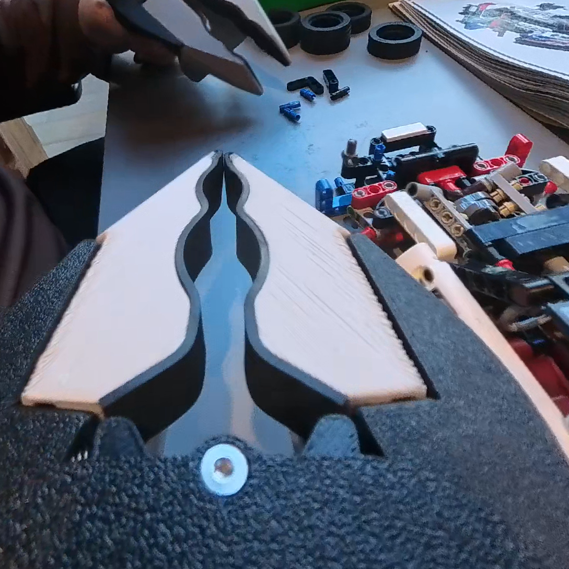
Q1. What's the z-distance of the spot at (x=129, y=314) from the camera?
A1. 76 mm

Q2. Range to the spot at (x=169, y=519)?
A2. 52 mm

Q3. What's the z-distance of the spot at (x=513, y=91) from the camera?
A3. 288 mm

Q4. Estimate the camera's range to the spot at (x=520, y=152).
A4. 240 mm

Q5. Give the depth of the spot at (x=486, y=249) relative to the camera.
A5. 162 mm

